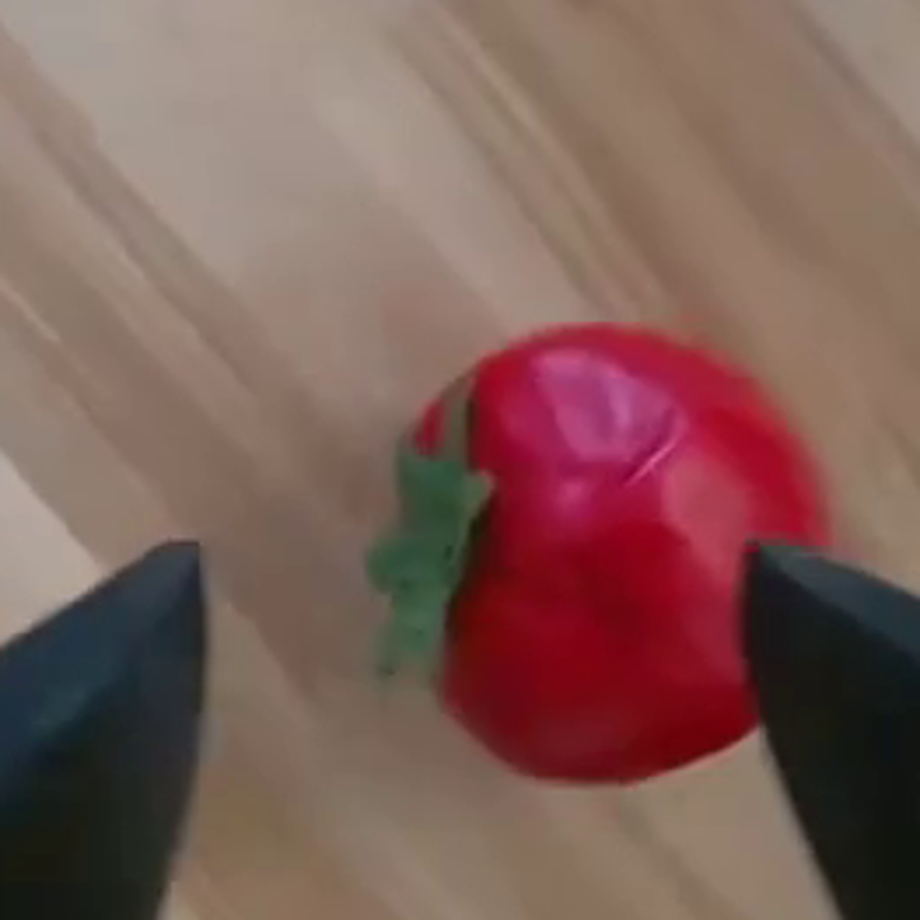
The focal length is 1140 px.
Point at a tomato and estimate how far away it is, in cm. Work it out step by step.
Position in the image: (610, 557)
Endpoints: (508, 765), (671, 340)
Span in the image = sqrt((671 - 508)^2 + (765 - 340)^2) = 455 px
Real span ≈ 6.4 cm
Depth = focal length * real span / span in the image = 1140 * 6.4 / 455 = 16.0 cm
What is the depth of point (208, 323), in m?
0.211
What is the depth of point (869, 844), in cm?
8.4
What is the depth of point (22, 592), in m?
0.220
